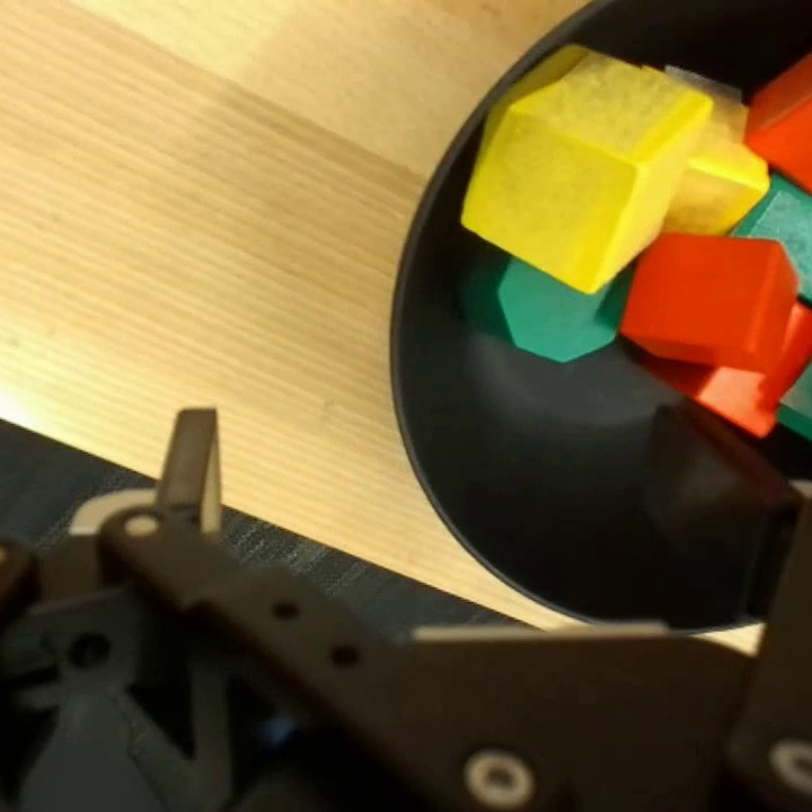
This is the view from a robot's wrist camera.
toward the yellow block near (591, 133), the camera-relative depth direction for the bowl near (520, 424): closer
Vertical direction in the photo, the bowl near (520, 424) to the yellow block near (591, 133): up.
To bring the yellow block near (591, 133) to the horizontal middle of the image, push it to the left.
